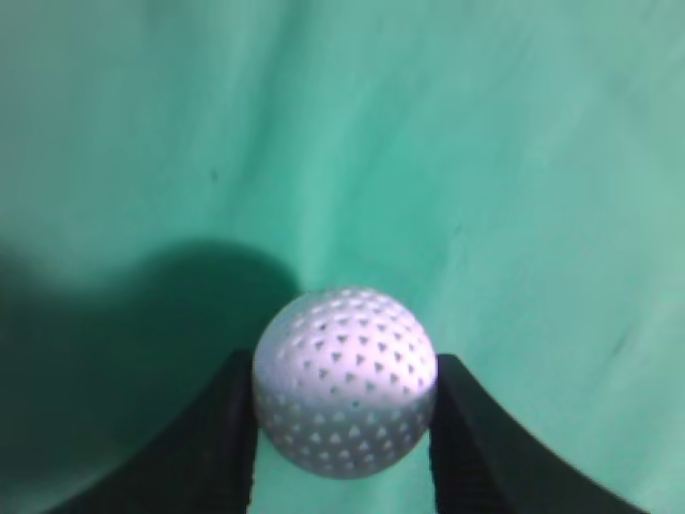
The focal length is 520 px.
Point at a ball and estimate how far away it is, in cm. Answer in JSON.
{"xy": [346, 366], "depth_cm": 9.9}
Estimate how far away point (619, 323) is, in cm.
16.6
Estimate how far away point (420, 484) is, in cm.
17.4
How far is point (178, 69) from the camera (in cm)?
15.9
